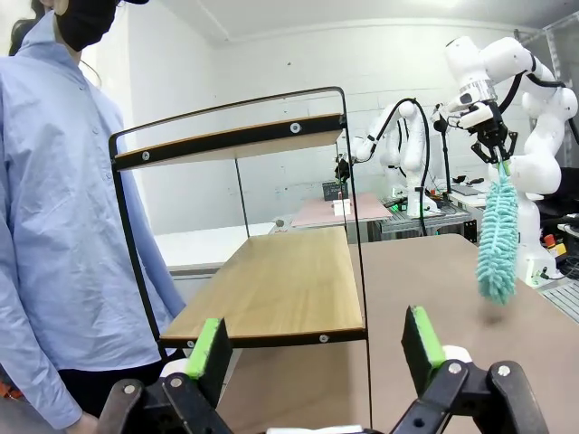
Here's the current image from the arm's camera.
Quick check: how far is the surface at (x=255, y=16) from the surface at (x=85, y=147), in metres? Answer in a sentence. It comes to 3.083 m.
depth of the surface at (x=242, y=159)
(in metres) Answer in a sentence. The depth is 3.597 m.
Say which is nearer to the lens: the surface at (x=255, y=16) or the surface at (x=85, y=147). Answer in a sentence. Pretty sure it's the surface at (x=85, y=147).
